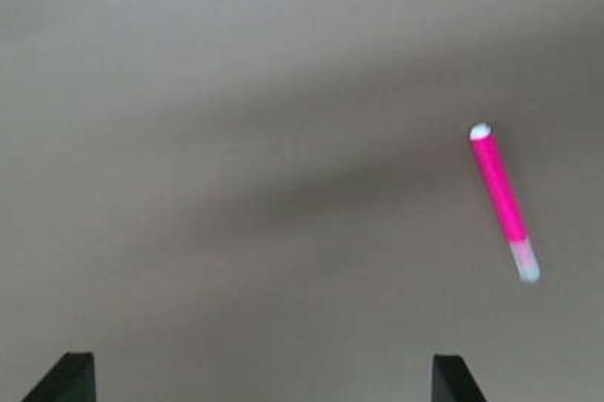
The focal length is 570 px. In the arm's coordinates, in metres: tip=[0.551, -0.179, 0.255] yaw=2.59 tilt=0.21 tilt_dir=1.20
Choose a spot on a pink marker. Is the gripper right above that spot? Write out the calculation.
Pink marker: pixel (482, 138)
Where the gripper would land: (272, 134)
Error right in the image ≈ 0.153 m
Error up in the image ≈ -0.007 m
Image right, in the arm's axes = (cos(yaw), sin(yaw)) = (cos(2.59), sin(2.59)) = (-0.852, 0.524)
Image up, in the arm's axes = (-sin(yaw), cos(yaw)) = (-0.524, -0.852)
Move = error right · image right + error up · image up = 0.153 · (-0.852, 0.524) + (-0.007) · (-0.524, -0.852) = (-0.127, 0.086) m
Target = tip + move = (0.551, -0.179) + (-0.127, 0.086) = (0.424, -0.093) m
Distance to move = √((-0.127)² + 0.086²) = 0.153 m
Lined up (within 0.02 m)? 0.153 ≥ 0.02, so no
